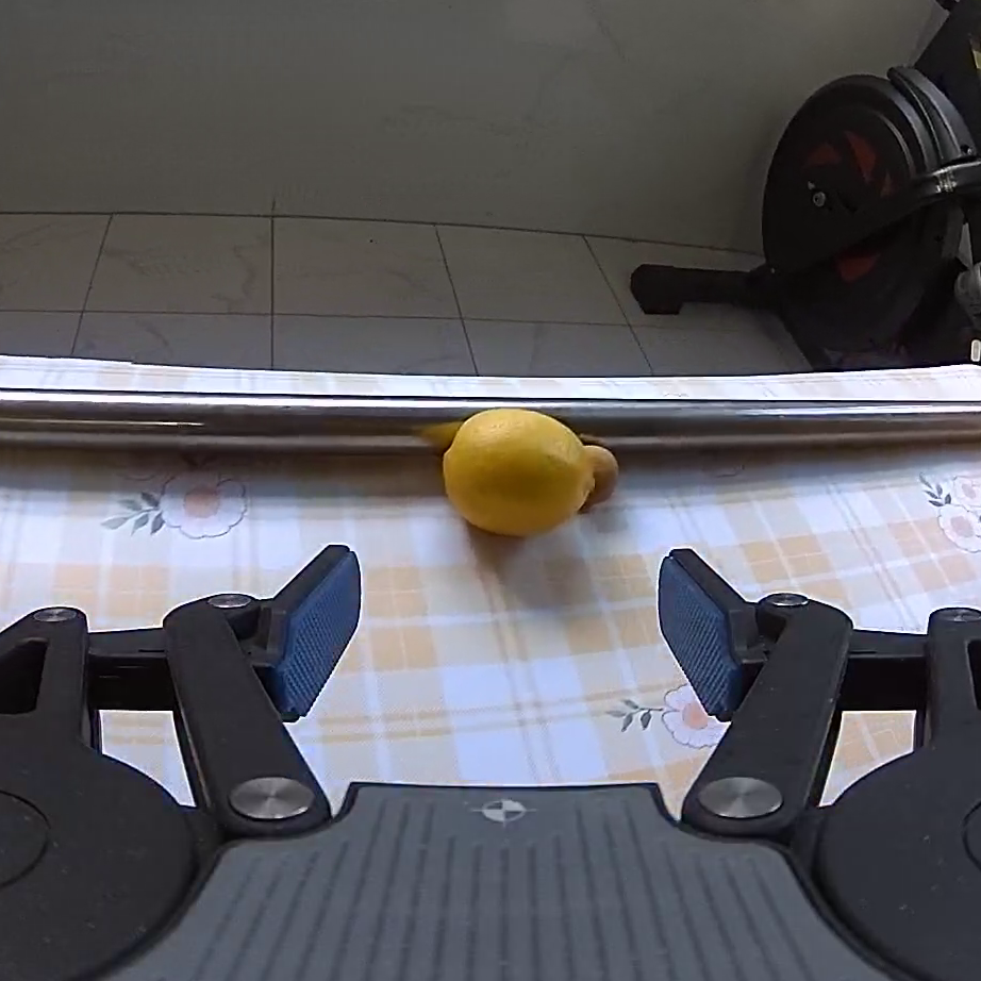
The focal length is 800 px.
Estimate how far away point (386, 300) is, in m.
1.281
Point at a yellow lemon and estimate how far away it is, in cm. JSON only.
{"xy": [517, 470], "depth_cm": 32.9}
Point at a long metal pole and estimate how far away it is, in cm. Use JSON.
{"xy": [180, 408], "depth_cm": 33.5}
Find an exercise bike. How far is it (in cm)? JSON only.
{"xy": [890, 230], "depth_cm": 112.7}
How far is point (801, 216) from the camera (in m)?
1.319
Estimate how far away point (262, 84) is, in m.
1.210
